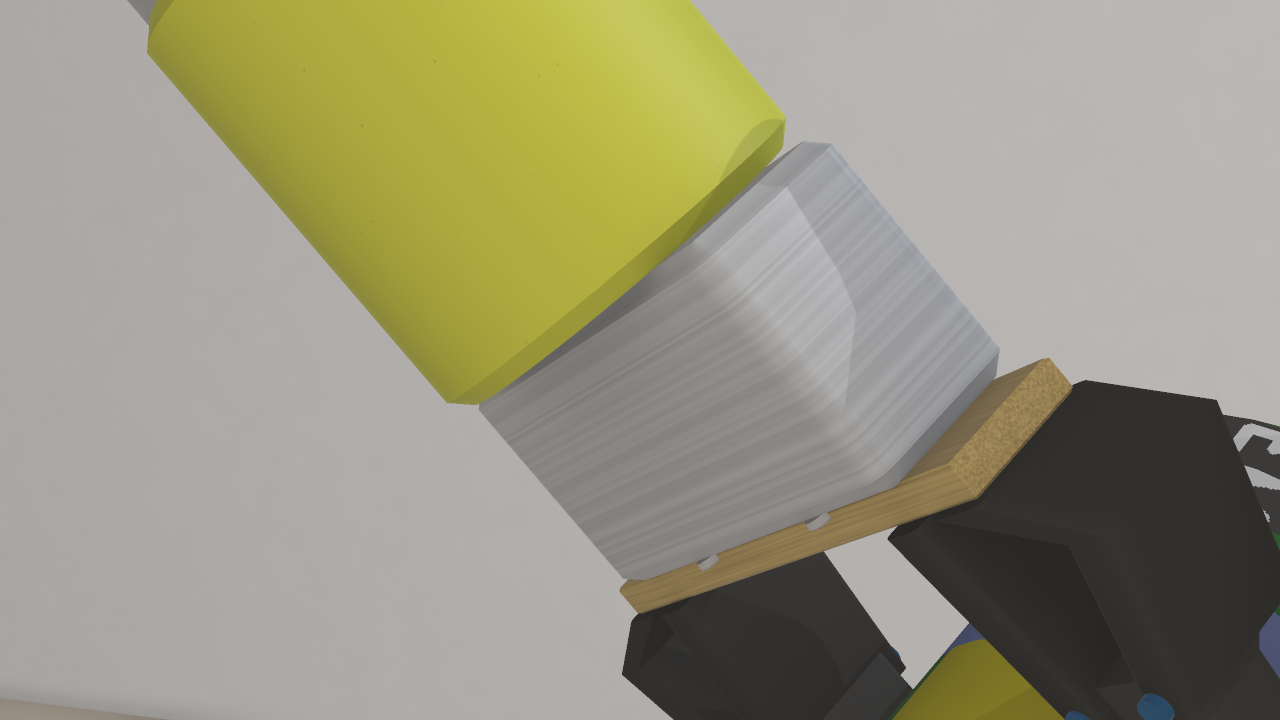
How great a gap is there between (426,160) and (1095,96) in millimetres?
2680

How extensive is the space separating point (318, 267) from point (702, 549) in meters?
3.06

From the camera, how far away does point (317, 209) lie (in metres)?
0.28

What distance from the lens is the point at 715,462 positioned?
0.29 m

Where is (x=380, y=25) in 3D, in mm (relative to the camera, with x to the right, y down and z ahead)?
(-34, -44, 268)

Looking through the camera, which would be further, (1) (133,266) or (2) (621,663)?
(1) (133,266)

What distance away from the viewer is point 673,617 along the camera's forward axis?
0.33 metres

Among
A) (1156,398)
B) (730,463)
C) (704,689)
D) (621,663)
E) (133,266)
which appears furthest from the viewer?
(133,266)

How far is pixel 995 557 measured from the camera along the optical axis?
0.27m

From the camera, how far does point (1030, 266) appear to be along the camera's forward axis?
2.90 meters

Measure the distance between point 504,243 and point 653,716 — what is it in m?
2.99

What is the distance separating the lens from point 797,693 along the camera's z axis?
1.111ft

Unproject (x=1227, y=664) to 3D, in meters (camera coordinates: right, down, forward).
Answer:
(0.075, 0.039, 0.259)

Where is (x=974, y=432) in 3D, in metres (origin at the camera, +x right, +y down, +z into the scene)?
(0.044, 0.009, 0.264)

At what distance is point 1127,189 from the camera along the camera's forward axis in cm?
284.4

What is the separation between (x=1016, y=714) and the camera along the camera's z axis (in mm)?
292

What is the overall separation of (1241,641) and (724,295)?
0.08 metres

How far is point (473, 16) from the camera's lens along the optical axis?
268mm

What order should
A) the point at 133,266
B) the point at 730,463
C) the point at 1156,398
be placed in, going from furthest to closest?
1. the point at 133,266
2. the point at 730,463
3. the point at 1156,398

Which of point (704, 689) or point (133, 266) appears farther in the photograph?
point (133, 266)

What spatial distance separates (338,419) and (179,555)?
405 millimetres

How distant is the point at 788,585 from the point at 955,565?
75mm

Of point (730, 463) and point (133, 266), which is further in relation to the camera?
point (133, 266)
